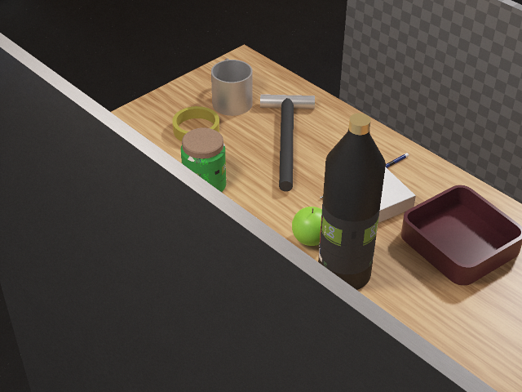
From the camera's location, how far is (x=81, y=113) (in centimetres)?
111.1

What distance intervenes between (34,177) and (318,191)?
0.510 metres

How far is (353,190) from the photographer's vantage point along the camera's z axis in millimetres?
1252

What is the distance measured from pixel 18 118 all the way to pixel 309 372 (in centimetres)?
59.7

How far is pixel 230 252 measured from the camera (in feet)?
3.250

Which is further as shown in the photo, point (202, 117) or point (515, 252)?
point (202, 117)

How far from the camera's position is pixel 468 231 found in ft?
4.911

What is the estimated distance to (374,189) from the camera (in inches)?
49.70

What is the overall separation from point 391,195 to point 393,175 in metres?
0.054

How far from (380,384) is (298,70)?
8.384 ft

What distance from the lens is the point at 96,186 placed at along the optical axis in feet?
3.887

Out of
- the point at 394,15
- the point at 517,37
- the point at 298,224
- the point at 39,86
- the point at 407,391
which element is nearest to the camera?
the point at 407,391

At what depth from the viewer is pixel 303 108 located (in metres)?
1.755

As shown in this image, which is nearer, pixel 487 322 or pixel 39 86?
pixel 39 86

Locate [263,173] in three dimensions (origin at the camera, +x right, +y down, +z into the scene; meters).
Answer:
(0.005, -0.042, 1.612)

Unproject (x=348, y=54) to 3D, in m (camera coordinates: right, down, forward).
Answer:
(0.227, -0.366, 2.248)

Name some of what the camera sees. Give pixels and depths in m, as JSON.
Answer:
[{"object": "hammer", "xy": [286, 130], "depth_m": 1.669}]

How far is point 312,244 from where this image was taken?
1.449 metres
